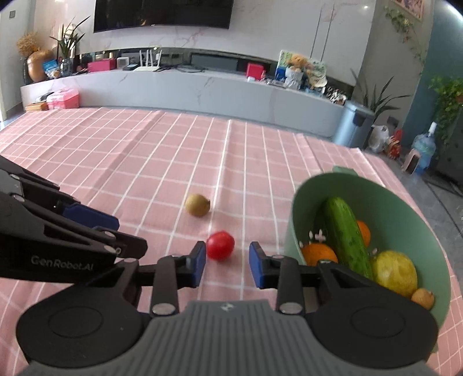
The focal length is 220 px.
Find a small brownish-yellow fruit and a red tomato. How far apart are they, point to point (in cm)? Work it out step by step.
Small brownish-yellow fruit: at (198, 205), depth ≈ 23.2 cm
Red tomato: at (220, 245), depth ≈ 19.5 cm
Offset in the image plane ≈ 4.3 cm
Depth offset = 23.2 - 19.5 = 3.7 cm
Straight-line distance = √(offset in the image plane² + depth offset²) = √(4.3² + 3.7²) = 5.7 cm
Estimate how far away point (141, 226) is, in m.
0.219
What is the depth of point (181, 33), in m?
1.347
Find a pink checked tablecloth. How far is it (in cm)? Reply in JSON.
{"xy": [161, 161], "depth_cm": 31.6}
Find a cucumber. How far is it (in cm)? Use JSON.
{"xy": [344, 234], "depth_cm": 18.1}
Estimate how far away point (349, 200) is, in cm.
22.3
